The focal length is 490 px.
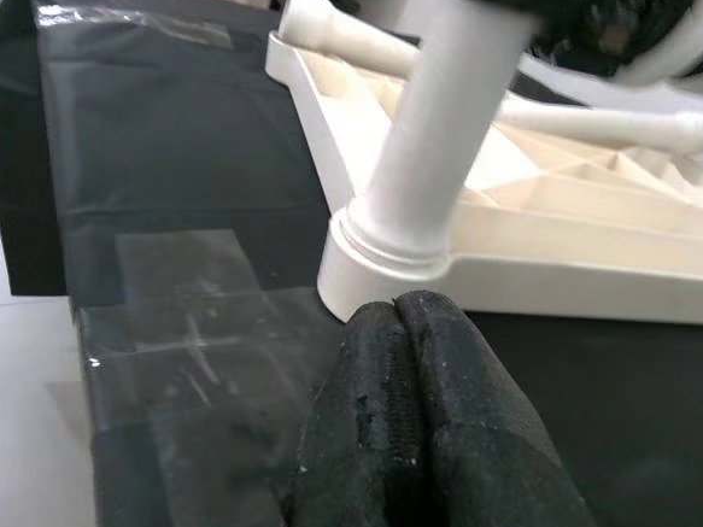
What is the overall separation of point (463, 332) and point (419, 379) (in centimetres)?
1.2

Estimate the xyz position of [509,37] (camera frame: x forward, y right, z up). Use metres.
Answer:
(0.137, 0.045, 0.064)

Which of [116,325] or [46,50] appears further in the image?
[46,50]

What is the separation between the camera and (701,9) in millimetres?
142

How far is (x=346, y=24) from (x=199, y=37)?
0.533ft

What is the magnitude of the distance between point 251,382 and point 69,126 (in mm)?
202

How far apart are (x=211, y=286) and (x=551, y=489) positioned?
0.167m

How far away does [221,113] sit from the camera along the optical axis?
0.345 m

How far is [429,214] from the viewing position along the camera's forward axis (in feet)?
0.566

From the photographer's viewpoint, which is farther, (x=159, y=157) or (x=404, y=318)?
(x=159, y=157)

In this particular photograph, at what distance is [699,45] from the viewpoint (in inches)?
5.81

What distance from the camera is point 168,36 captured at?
1.478ft

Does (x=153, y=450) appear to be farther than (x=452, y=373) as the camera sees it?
Yes

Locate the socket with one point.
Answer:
(385, 259)

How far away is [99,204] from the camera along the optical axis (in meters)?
0.225

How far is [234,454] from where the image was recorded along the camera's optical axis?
14.3cm

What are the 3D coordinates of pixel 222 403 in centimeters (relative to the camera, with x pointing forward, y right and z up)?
(15.6, -4.0, -4.4)

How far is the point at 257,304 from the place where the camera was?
0.654 ft
